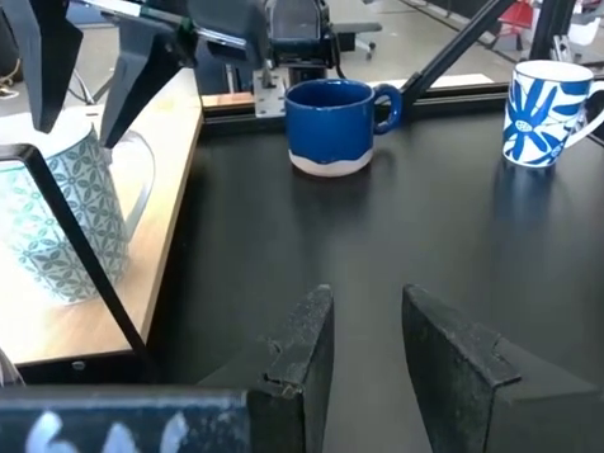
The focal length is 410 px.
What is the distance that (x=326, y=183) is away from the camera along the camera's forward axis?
1.550 ft

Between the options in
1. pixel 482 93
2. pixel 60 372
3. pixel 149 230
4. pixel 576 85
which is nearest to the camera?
pixel 60 372

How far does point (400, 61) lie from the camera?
3486mm

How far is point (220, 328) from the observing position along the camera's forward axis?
1.029ft

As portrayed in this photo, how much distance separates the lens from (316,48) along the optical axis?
0.536m

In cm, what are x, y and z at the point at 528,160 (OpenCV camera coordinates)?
(26.9, -7.8, 46.8)

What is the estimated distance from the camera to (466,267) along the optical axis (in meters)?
0.345

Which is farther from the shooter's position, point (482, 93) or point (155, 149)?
point (482, 93)

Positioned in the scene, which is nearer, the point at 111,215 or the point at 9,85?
the point at 111,215

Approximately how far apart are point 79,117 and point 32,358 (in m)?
0.147

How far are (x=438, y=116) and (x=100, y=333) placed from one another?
534 mm

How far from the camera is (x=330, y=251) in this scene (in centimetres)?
37.6

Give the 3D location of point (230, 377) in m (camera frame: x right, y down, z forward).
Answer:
(-0.011, 0.022, 0.062)

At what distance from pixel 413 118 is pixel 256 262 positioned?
1.202ft

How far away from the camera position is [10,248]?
0.241 m

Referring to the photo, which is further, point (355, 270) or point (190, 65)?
point (355, 270)

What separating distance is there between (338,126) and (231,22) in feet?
0.767

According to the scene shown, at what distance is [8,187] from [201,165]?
12.76 inches

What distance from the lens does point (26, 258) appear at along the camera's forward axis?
246 mm

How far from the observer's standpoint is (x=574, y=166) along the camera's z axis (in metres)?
0.470

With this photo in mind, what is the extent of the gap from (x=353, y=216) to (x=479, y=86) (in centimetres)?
41.1

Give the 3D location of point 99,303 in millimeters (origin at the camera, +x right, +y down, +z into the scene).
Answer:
(-134, 51, 281)

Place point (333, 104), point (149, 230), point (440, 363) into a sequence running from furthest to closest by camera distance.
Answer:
point (333, 104), point (149, 230), point (440, 363)
